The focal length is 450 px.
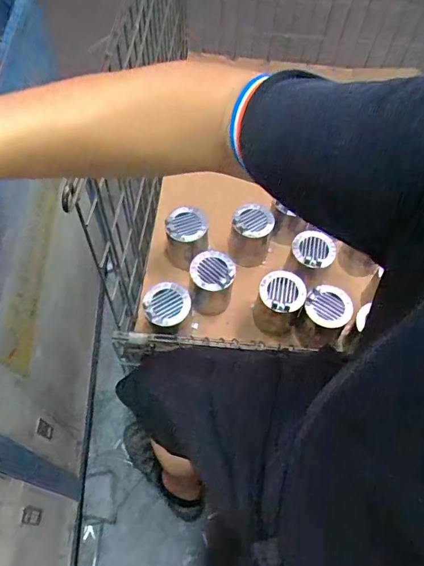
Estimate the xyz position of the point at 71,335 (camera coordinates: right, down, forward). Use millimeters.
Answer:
(-331, 123, 1064)

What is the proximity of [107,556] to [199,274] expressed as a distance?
0.703 metres

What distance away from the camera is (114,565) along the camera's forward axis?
103.1 cm

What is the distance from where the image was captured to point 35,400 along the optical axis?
2.433ft

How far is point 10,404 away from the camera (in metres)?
0.647

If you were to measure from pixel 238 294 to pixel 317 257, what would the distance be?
0.181m

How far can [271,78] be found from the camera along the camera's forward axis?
1.143 ft

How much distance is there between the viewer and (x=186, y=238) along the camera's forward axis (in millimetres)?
897

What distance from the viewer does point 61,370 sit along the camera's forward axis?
91.9 centimetres

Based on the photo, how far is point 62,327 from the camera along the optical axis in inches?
40.52

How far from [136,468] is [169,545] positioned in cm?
19.0

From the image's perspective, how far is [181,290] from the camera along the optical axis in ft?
2.758

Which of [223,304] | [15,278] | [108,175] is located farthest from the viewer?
[223,304]

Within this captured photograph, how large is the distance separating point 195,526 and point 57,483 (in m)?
0.391

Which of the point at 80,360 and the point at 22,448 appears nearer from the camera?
the point at 22,448

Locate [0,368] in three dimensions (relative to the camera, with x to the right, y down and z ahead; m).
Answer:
(-0.292, 0.118, 0.621)

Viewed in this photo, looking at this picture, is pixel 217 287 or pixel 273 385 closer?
pixel 273 385

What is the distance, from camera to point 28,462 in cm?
71.5

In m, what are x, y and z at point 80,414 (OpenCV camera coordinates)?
(-0.307, 0.307, 1.050)

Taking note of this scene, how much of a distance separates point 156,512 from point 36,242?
0.732 metres

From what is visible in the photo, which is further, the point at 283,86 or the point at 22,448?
the point at 22,448

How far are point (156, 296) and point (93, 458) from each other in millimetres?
575

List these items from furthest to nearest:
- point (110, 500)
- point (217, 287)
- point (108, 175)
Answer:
point (110, 500) > point (217, 287) > point (108, 175)
